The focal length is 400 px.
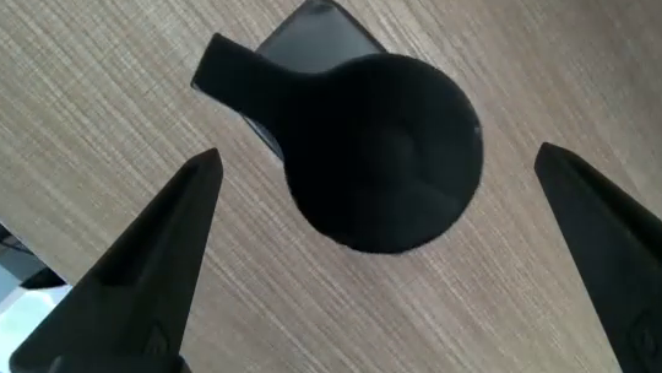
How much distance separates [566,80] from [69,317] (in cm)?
21.9

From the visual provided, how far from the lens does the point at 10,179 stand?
0.194m

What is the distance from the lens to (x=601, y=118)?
20.0 centimetres

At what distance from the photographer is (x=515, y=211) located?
0.686 ft

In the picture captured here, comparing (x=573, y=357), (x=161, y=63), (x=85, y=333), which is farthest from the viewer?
(x=573, y=357)

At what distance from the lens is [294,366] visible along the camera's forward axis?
0.740 ft

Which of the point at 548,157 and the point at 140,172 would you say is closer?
the point at 548,157

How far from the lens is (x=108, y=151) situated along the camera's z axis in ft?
0.634

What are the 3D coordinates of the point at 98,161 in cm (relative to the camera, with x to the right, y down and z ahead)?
(-11.1, -1.2, 19.4)

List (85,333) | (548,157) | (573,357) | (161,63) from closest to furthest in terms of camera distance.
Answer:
(85,333)
(548,157)
(161,63)
(573,357)

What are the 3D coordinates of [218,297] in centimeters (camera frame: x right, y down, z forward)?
(-5.9, 5.8, 21.3)

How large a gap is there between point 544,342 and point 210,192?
0.709 feet

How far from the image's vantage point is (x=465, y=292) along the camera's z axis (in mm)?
219

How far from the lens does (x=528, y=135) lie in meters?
0.200

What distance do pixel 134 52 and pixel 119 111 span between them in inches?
1.11

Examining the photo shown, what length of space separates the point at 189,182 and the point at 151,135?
0.337 feet

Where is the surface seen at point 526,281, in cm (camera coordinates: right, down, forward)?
(10.9, 5.3, 21.9)

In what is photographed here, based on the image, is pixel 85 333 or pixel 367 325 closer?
pixel 85 333

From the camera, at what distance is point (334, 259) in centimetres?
21.2

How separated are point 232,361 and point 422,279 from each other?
4.48 inches

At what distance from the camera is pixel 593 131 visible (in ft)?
0.660

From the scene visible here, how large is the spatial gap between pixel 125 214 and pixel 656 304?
0.680 ft
